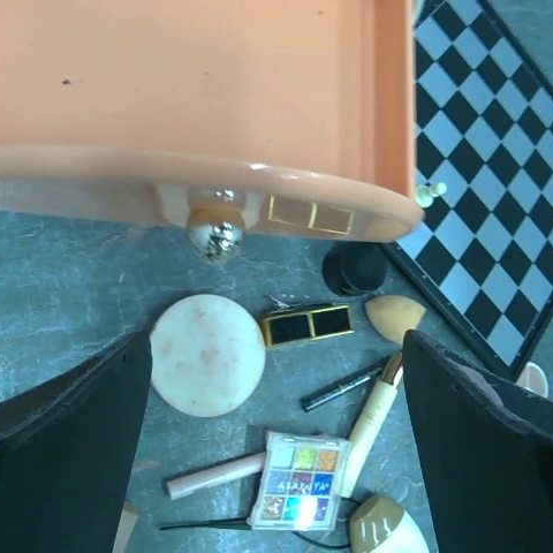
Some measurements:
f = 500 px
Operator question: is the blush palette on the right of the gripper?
yes
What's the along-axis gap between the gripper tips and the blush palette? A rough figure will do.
3 centimetres
